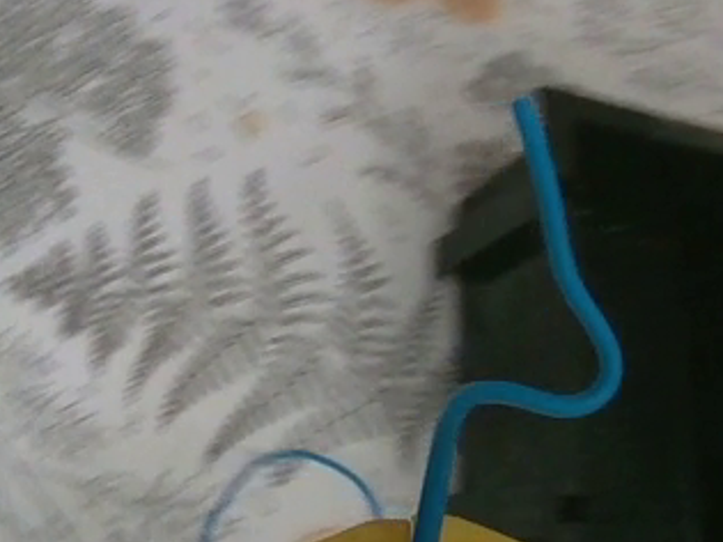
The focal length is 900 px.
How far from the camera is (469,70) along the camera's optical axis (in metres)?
0.358

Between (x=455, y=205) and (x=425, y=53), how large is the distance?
2.52 inches

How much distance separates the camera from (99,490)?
265mm

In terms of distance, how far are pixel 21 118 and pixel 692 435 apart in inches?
10.46

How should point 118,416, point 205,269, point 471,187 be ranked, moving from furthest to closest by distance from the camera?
point 471,187
point 205,269
point 118,416

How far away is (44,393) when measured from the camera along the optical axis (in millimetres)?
267

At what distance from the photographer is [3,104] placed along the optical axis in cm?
28.6

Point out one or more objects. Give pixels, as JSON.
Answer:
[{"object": "blue cable", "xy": [604, 368]}]

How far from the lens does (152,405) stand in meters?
0.277

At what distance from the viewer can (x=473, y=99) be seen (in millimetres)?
355

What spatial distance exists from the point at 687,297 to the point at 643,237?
0.029 m

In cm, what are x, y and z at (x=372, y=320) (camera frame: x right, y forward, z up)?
(0.4, 31.2, -1.7)

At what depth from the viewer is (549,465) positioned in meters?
0.234

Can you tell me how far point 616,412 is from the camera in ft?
1.094

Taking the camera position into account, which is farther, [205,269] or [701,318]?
[701,318]

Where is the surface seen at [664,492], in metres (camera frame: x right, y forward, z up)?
(0.113, 0.331, -0.082)

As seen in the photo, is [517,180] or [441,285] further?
[441,285]

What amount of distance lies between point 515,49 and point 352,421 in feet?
0.569
